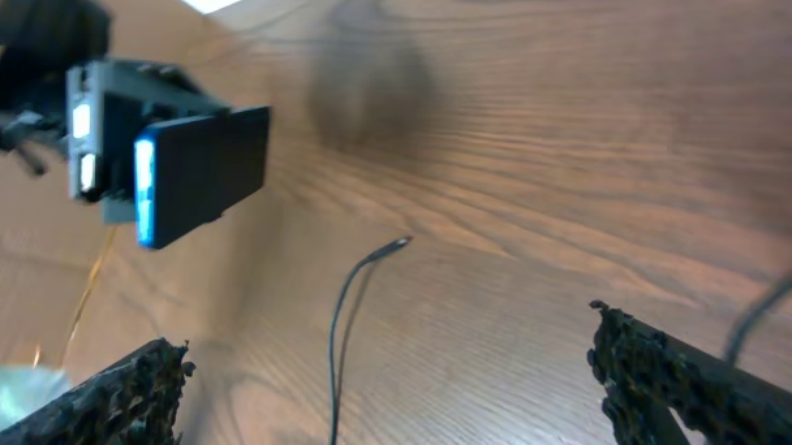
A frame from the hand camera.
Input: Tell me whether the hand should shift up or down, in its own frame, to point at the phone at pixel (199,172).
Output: Down.
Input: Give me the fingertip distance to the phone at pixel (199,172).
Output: About 22.0 centimetres.
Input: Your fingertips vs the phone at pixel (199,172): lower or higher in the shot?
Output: Lower.
